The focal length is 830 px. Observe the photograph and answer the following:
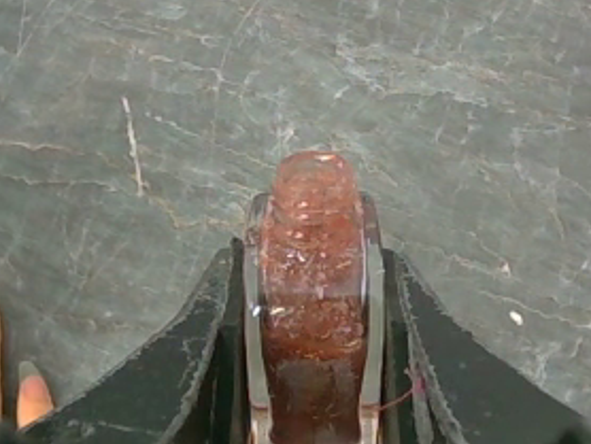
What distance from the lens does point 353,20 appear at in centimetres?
51.2

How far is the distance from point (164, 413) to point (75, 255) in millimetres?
379

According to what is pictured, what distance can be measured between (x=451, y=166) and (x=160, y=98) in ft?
0.57

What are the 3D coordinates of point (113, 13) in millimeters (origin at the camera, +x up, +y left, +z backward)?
(132, 114, -520)

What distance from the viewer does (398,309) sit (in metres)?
0.12

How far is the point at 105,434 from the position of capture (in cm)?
7.8

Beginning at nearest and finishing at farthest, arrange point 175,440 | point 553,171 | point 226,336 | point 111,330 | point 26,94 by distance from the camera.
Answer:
point 175,440 < point 226,336 < point 111,330 < point 553,171 < point 26,94

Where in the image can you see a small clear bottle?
(317, 347)

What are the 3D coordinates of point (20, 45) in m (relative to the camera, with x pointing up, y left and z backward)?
(0.109, 0.170, -0.513)

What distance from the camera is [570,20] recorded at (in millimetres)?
507

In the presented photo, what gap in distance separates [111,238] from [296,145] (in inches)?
4.49

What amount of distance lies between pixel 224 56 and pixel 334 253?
40.1cm

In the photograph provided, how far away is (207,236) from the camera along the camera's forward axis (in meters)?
0.45

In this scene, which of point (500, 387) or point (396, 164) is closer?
point (500, 387)

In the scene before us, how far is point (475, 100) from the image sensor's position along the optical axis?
1.583ft

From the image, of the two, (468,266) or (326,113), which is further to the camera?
(326,113)

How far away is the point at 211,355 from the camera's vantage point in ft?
0.34

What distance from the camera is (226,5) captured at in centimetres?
52.1
